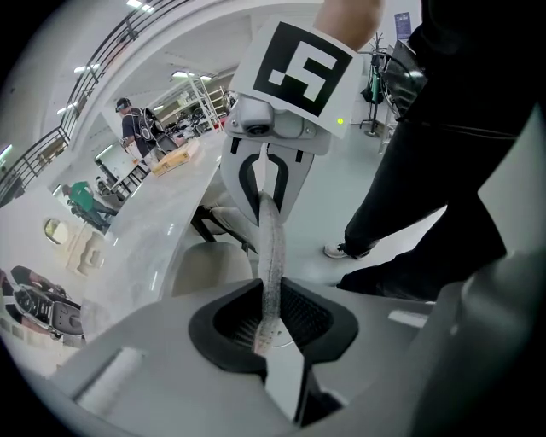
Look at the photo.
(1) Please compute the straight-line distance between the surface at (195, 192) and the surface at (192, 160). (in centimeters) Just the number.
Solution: 29.5
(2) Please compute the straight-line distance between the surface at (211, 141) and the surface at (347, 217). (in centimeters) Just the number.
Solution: 115.1
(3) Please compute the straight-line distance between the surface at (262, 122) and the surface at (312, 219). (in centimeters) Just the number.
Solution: 107.2
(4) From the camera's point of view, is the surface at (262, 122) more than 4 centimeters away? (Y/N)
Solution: Y
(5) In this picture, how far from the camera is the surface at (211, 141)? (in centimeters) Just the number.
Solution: 60.8
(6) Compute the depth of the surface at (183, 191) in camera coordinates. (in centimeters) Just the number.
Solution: 34.6
